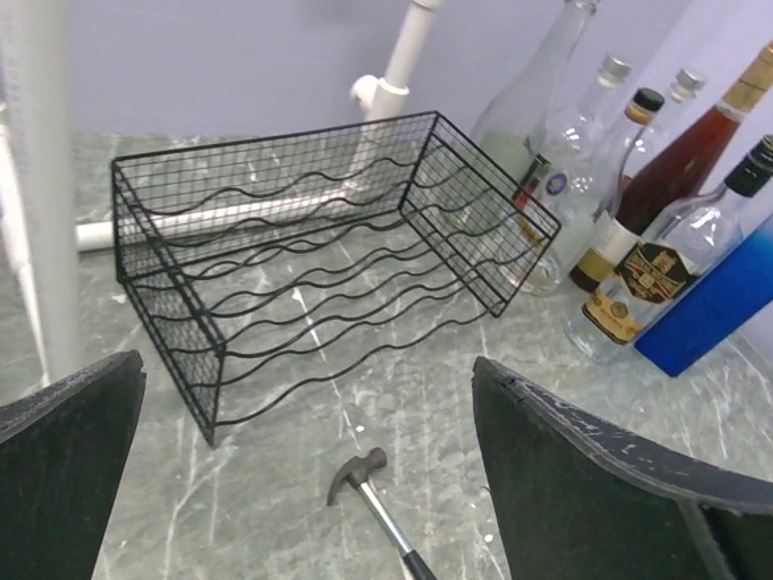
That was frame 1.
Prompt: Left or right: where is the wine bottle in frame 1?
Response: right

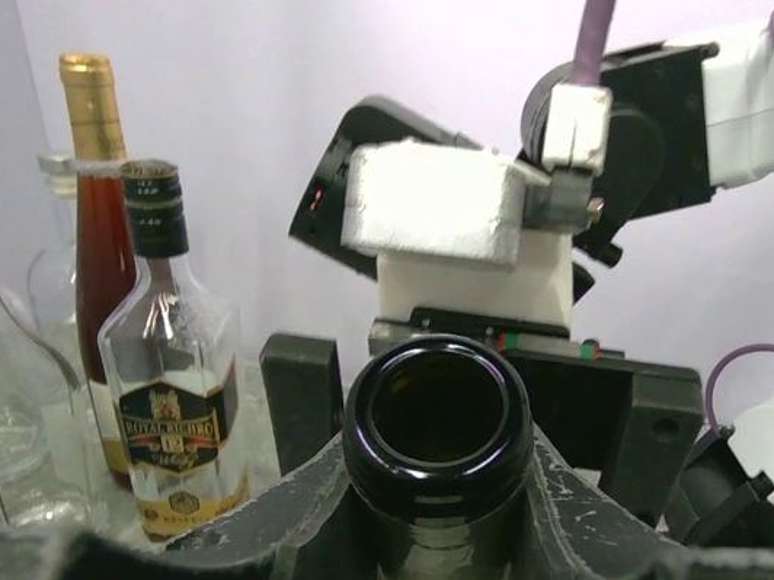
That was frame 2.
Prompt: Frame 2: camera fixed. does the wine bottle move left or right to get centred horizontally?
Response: right

